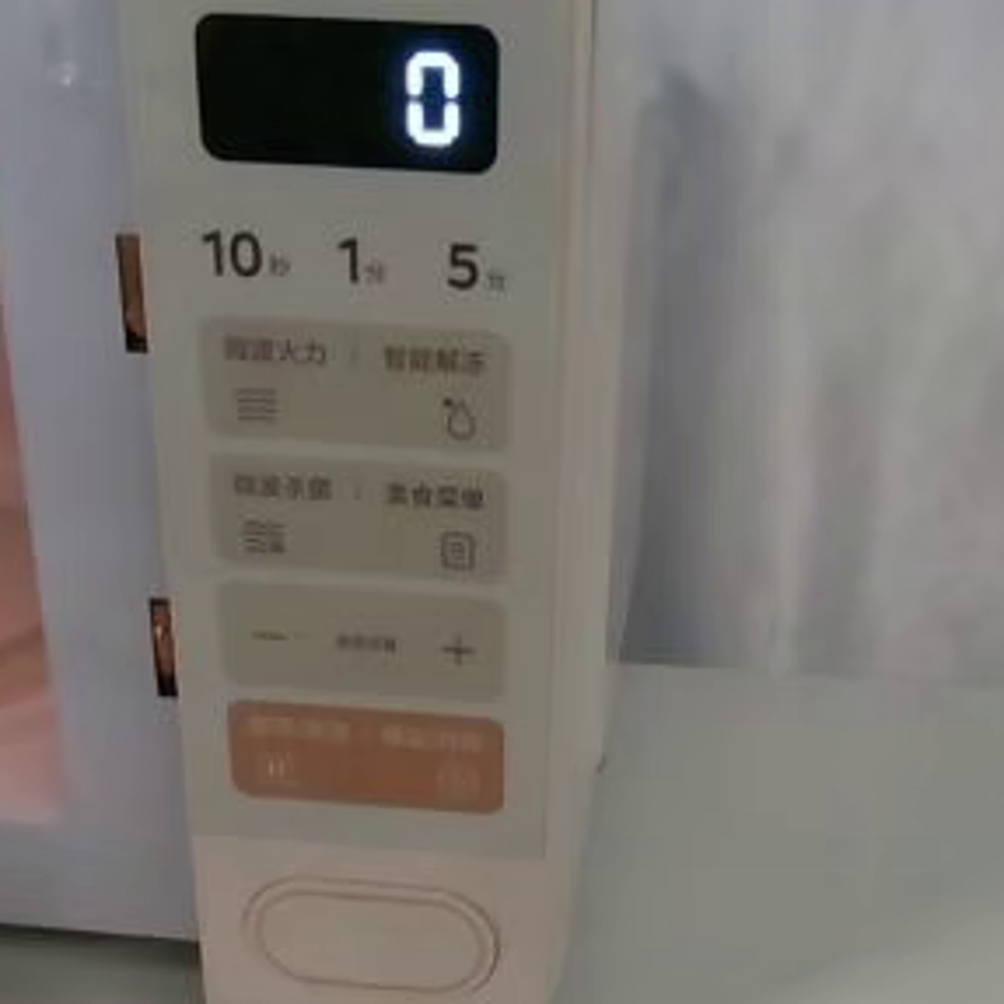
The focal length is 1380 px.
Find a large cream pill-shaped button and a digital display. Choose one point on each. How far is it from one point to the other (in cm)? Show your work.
Large cream pill-shaped button: at (404, 939), depth: about 30.8 cm
Digital display: at (295, 89), depth: about 23.5 cm
Gap in the image plane: about 16.0 cm
Depth gap = 30.8 - 23.5 = 7.3 cm
Distance = sqrt(gap in the image plane^2 + depth gap^2) = sqrt(16.0^2 + 7.3^2) = 17.6 cm
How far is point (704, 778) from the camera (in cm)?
46.7
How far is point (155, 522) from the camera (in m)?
0.272
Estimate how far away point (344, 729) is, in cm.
28.7
